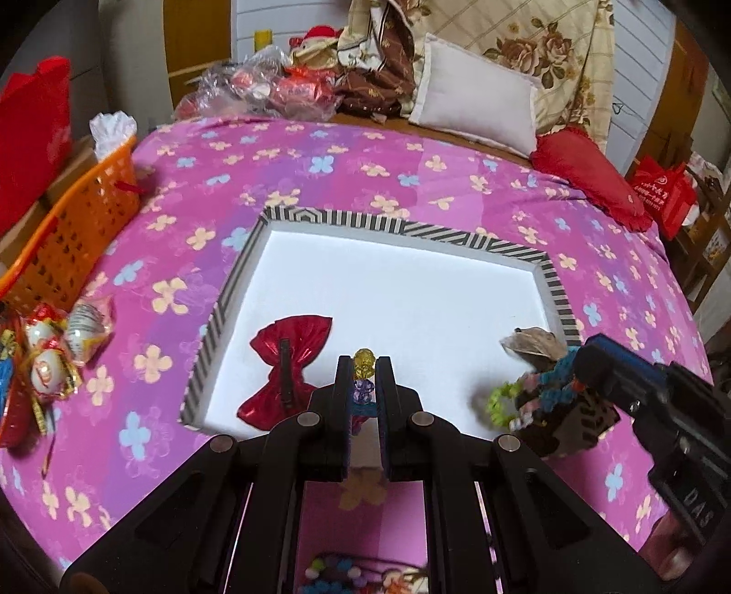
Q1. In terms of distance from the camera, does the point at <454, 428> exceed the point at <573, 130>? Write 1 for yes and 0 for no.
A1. 0

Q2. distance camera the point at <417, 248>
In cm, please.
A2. 30.2

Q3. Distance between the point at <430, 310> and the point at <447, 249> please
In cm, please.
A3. 8.1

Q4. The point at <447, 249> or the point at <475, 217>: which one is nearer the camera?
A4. point at <447, 249>

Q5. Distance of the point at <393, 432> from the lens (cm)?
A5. 7.5

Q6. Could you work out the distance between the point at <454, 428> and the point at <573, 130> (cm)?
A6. 107.3

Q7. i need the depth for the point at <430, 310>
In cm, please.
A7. 26.0

